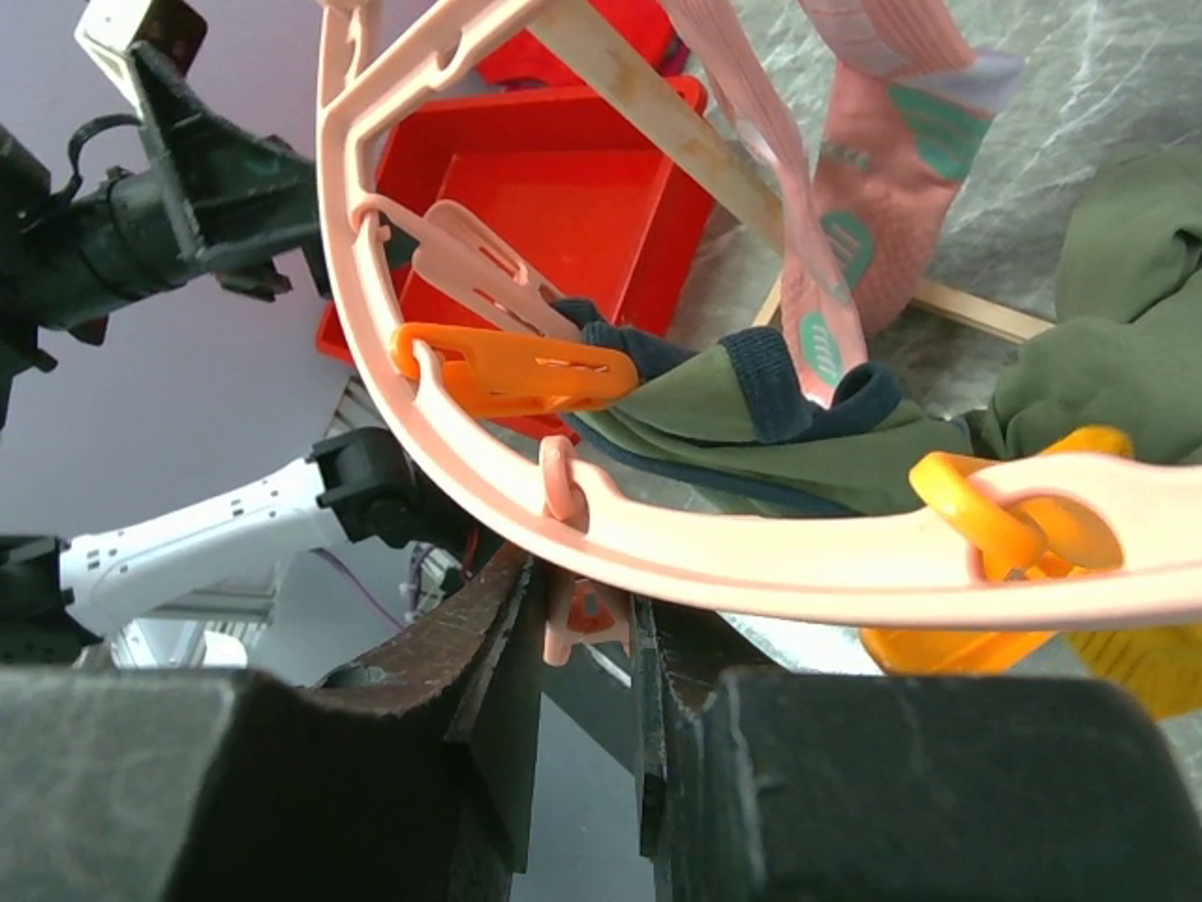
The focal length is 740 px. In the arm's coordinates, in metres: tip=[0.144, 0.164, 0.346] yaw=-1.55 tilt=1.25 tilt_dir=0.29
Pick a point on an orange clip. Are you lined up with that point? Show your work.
Orange clip: at (498, 374)
Going straight down, the gripper lands at: (588, 538)
Error right in the picture ≈ -0.022 m
Error up in the picture ≈ 0.038 m
Picture right, in the arm's axes = (cos(yaw), sin(yaw)) = (cos(-1.55), sin(-1.55)) = (0.021, -1.000)
Picture up, in the arm's axes = (-sin(yaw), cos(yaw)) = (1.000, 0.021)
Move = error right × picture right + error up × picture up = -0.022 × (0.021, -1.000) + 0.038 × (1.000, 0.021) = (0.038, 0.023) m
Target = tip + move = (0.144, 0.164) + (0.038, 0.023) = (0.182, 0.187) m
Length of the move = √(0.038² + 0.023²) = 0.044 m
Lined up (within 0.02 m)? 0.044 ≥ 0.02, so no
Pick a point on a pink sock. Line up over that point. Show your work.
Pink sock: at (915, 98)
Going straight down, the gripper lands at: (588, 538)
Error right in the picture ≈ 0.024 m
Error up in the picture ≈ 0.231 m
Picture right, in the arm's axes = (cos(yaw), sin(yaw)) = (cos(-1.55), sin(-1.55)) = (0.021, -1.000)
Picture up, in the arm's axes = (-sin(yaw), cos(yaw)) = (1.000, 0.021)
Move = error right × picture right + error up × picture up = 0.024 × (0.021, -1.000) + 0.231 × (1.000, 0.021) = (0.232, -0.019) m
Target = tip + move = (0.144, 0.164) + (0.232, -0.019) = (0.376, 0.145) m
Length of the move = √(0.232² + (-0.019)²) = 0.233 m
Already lined up (within 0.02 m)? 0.233 ≥ 0.02, so no
